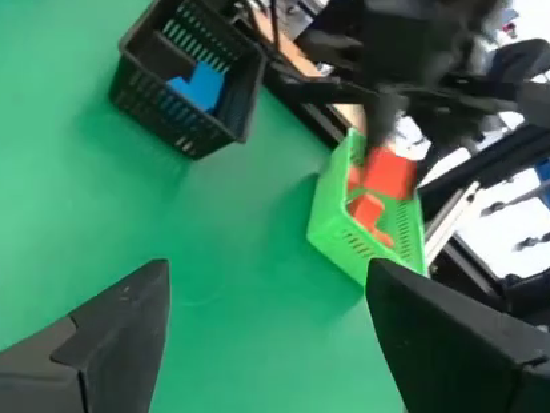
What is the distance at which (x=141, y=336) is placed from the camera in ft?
0.258

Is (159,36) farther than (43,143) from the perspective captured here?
Yes

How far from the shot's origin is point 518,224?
363.4 cm

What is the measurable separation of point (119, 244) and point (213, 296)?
0.076 meters

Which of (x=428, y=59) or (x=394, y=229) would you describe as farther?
(x=394, y=229)

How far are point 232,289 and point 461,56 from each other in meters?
0.212

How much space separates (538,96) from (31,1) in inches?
13.88

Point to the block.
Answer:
[393, 173]

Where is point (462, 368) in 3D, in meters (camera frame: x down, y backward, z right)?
(0.027, -0.074, 0.031)

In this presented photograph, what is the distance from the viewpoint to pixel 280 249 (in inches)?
14.85

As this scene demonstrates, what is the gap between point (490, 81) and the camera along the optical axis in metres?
0.269

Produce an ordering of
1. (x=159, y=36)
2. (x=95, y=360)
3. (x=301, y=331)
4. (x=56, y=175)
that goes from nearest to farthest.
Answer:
(x=95, y=360) → (x=56, y=175) → (x=301, y=331) → (x=159, y=36)

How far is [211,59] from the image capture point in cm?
43.1

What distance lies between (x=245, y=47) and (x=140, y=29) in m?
0.141

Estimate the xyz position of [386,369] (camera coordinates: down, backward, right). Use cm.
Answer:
(14.6, -39.5, 9.9)

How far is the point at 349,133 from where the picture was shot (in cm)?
46.1

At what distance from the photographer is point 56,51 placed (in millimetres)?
310

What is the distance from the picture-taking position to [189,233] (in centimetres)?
31.3
